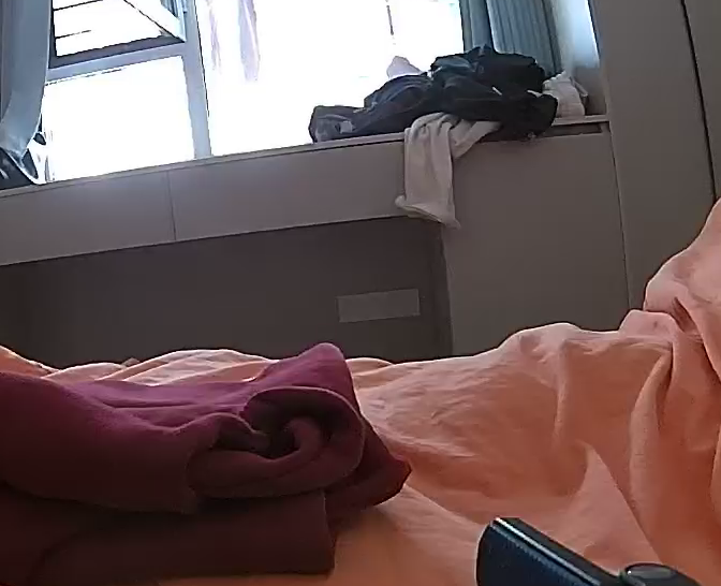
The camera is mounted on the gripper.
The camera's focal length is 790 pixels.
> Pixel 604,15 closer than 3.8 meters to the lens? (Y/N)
Y.
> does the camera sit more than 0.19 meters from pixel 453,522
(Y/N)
Y.
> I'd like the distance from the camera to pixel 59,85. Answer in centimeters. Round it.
In camera coordinates, pixel 59,85 has a depth of 265 centimeters.
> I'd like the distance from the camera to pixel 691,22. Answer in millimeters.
From where the picture was taken, pixel 691,22 is about 1946 millimeters away.
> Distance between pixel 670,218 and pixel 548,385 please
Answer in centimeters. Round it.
The actual distance between pixel 670,218 and pixel 548,385 is close to 161 centimeters.
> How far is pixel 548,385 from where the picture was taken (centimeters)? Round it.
The range from the camera to pixel 548,385 is 54 centimeters.
